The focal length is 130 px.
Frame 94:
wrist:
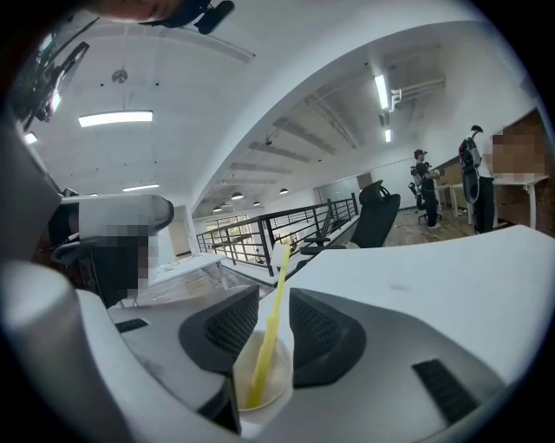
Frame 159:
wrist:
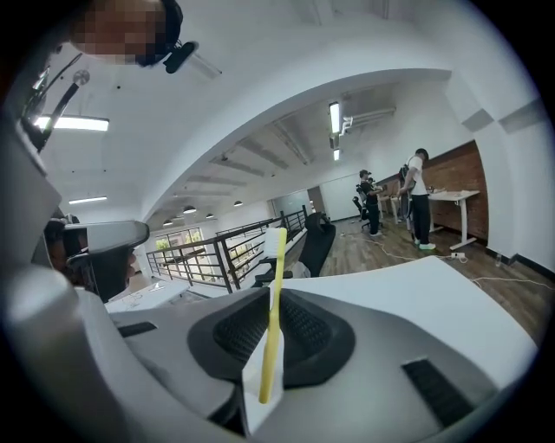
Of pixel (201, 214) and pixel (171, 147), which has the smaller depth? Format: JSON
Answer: {"estimate": "pixel (171, 147)"}
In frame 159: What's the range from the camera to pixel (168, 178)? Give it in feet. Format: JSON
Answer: {"estimate_ft": 6.3}
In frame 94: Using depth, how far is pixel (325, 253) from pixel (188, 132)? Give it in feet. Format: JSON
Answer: {"estimate_ft": 11.8}
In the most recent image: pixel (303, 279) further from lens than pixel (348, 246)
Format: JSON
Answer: {"estimate": false}
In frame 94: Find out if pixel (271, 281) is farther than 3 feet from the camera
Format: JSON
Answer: {"estimate": true}
